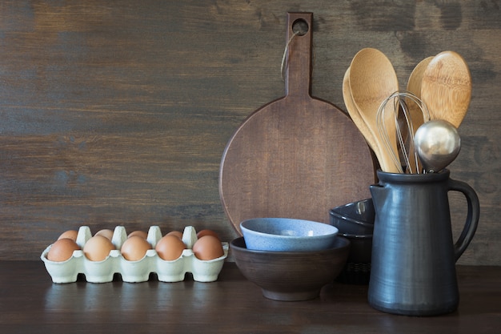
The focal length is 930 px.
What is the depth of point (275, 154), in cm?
138.1
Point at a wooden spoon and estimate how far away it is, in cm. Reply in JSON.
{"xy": [371, 96], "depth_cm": 125.1}
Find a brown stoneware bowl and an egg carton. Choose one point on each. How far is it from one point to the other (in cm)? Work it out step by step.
Brown stoneware bowl: at (290, 268), depth ≈ 116.1 cm
Egg carton: at (138, 266), depth ≈ 127.9 cm
Offset across the image ≈ 20.5 cm
Depth offset = 127.9 - 116.1 = 11.8 cm
Total distance = √(offset across the image² + depth offset²) = √(20.5² + 11.8²) = 23.7 cm
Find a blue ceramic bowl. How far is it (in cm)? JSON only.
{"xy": [287, 235], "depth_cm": 128.6}
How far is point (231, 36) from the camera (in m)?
1.422
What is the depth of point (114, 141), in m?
1.424
